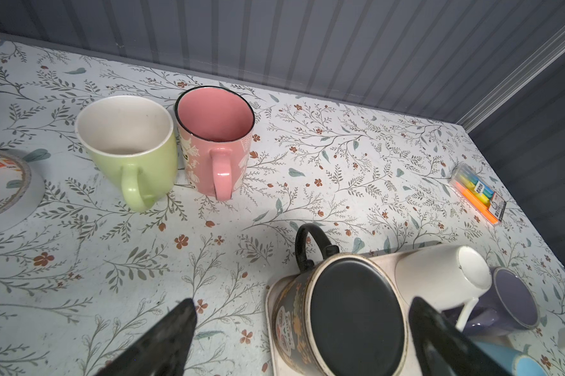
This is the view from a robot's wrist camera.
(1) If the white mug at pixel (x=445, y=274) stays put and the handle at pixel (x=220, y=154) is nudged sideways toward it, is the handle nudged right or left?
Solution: Right.
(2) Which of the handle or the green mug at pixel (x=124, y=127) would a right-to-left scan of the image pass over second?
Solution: The green mug.
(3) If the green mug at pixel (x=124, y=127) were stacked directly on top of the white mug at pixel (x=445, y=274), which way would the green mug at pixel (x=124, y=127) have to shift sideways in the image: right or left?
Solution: Right.
